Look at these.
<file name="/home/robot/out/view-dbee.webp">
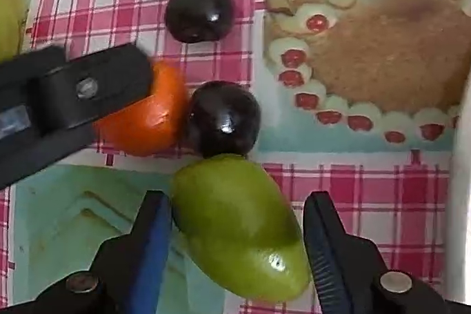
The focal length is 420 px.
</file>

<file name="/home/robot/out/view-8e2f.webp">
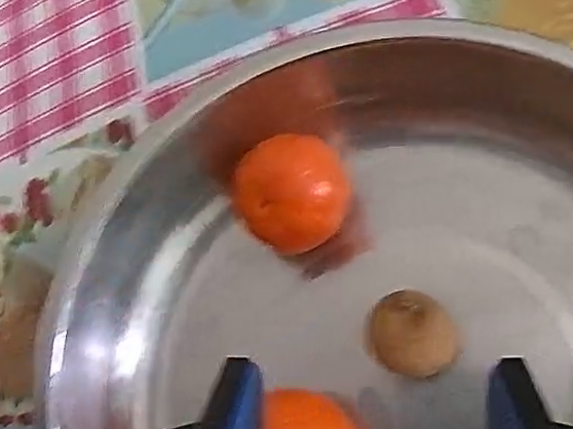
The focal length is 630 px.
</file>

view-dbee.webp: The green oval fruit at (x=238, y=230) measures 0.03 meters across.
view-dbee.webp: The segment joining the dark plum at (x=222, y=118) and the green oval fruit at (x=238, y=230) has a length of 0.04 meters.
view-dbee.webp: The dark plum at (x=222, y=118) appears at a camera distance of 0.14 meters.
